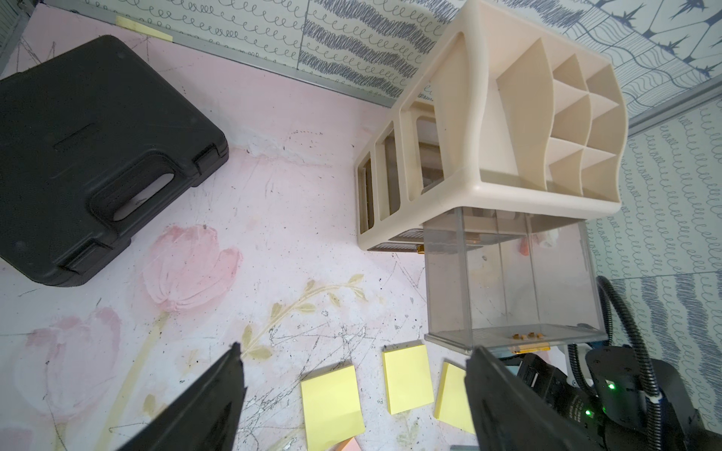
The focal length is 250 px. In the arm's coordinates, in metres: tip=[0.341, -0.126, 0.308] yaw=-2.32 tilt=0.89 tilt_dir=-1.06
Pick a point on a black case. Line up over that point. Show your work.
Black case: at (97, 136)
Going straight down, the gripper lands at: (281, 333)
Offset right in the image: about -0.224 m
Offset up in the image: about 0.193 m
Image right, in the arm's axes = (cos(yaw), sin(yaw)) = (cos(-2.32), sin(-2.32)) = (-0.681, -0.732)
Image up, in the arm's axes = (-sin(yaw), cos(yaw)) = (0.732, -0.681)
Move = offset right * image right + offset up * image up = -0.224 * (-0.681, -0.732) + 0.193 * (0.732, -0.681) = (0.294, 0.033) m
Target = tip + move = (0.341, -0.126) + (0.294, 0.033) = (0.635, -0.093) m
Distance to move = sqrt(0.294^2 + 0.033^2) = 0.296 m
Lined up to begin with (within 0.02 m)? 0.296 >= 0.02, so no
